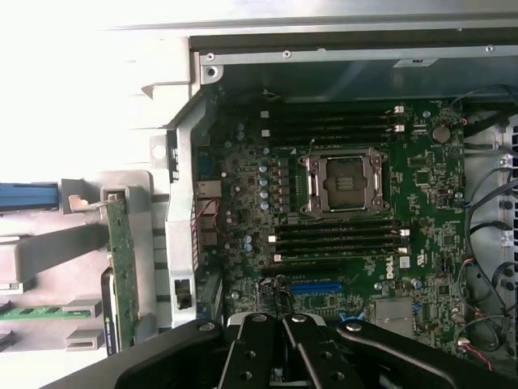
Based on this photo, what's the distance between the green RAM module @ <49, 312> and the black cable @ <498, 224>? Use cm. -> 52.9
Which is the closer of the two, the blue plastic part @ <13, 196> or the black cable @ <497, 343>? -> blue plastic part
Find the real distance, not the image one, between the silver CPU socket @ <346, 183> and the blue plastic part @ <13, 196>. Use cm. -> 32.0
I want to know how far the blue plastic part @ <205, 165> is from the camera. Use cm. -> 35.0
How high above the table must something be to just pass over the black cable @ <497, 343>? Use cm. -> 2.5
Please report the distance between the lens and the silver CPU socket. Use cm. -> 35.9
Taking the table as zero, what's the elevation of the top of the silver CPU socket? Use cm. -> 2.0
